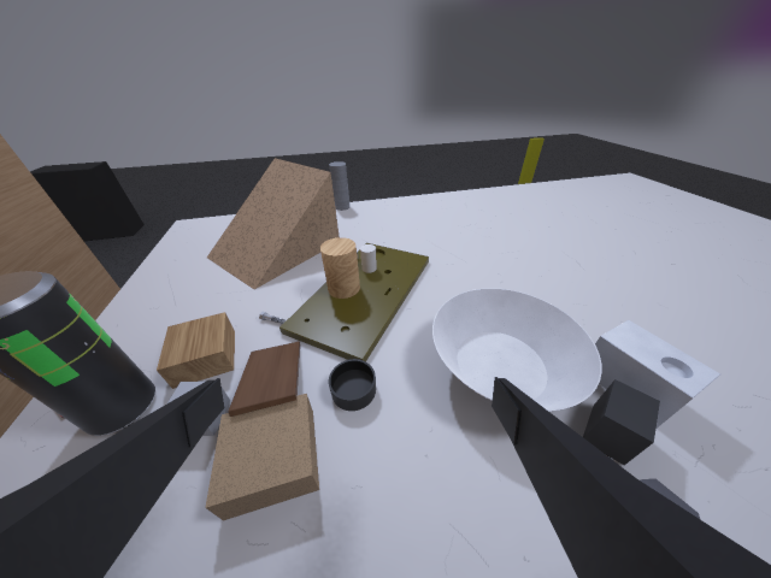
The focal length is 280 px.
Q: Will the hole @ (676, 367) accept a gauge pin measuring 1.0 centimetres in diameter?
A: yes
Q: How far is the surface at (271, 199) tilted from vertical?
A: around 55 degrees
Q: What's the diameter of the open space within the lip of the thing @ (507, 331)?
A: around 13.6 centimetres
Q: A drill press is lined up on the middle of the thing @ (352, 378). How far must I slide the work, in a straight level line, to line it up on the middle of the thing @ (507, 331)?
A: around 14.3 centimetres
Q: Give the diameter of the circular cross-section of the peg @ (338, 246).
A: around 4.1 centimetres
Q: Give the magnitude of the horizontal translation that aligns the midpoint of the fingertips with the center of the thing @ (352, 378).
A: around 8.8 centimetres
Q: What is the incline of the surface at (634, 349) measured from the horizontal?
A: around 1 degree
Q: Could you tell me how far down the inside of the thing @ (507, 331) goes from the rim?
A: around 3.9 centimetres
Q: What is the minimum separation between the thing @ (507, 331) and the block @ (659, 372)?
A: around 0.9 centimetres
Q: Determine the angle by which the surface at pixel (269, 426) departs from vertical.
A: around 90 degrees
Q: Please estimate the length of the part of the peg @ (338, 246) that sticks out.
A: around 6.2 centimetres
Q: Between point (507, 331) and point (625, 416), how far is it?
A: around 11.9 centimetres
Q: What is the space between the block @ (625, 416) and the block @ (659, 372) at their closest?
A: around 1.5 centimetres
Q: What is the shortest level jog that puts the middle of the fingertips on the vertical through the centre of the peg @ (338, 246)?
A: around 22.9 centimetres
